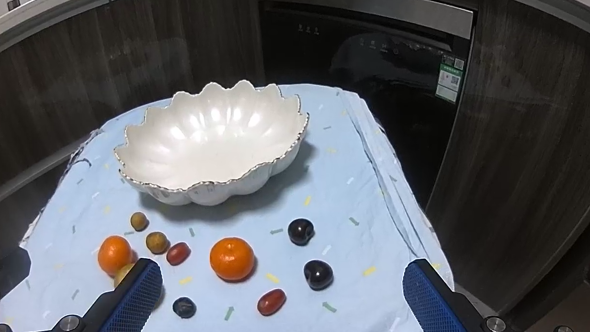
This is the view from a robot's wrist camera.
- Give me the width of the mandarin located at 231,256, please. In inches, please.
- About 1.8 inches.
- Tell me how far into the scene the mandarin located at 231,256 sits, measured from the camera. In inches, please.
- About 10.9 inches.
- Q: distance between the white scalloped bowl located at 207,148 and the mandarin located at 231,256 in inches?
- About 9.6 inches.
